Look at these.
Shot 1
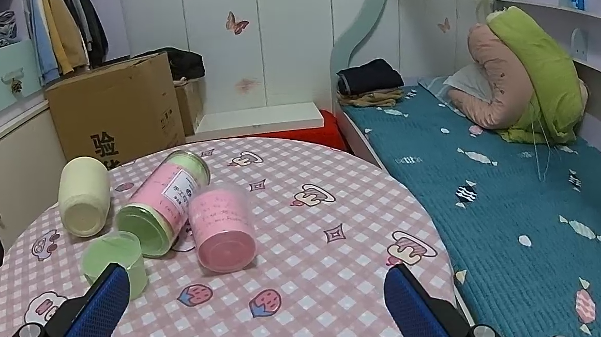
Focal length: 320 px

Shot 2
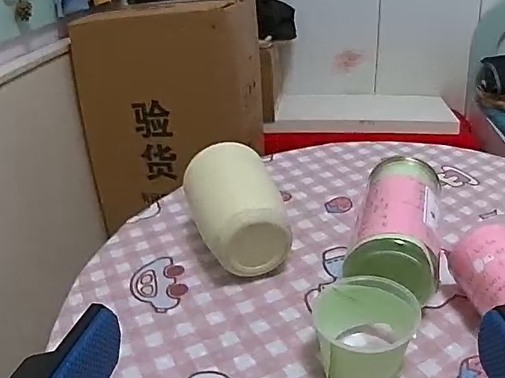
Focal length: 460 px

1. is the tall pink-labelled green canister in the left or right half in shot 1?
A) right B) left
B) left
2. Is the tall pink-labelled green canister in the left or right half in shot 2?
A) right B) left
A) right
